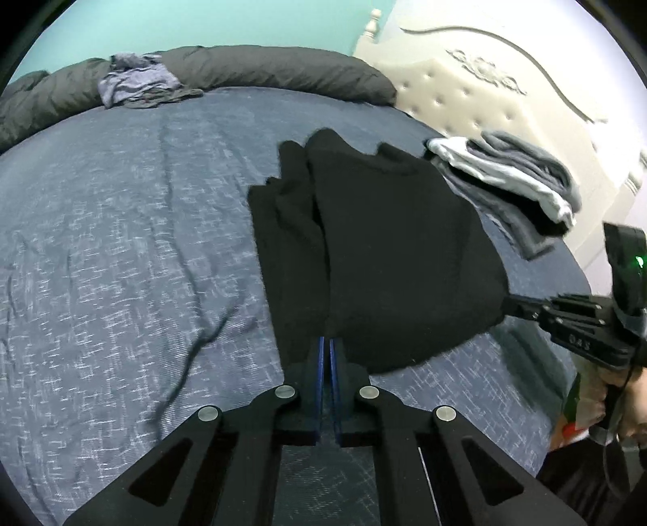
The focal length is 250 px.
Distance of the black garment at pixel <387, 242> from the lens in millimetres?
163 mm
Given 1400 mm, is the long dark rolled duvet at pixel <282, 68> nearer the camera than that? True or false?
true
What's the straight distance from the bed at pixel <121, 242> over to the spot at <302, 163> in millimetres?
181 mm
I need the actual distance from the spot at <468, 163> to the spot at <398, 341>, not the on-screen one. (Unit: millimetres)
498 mm
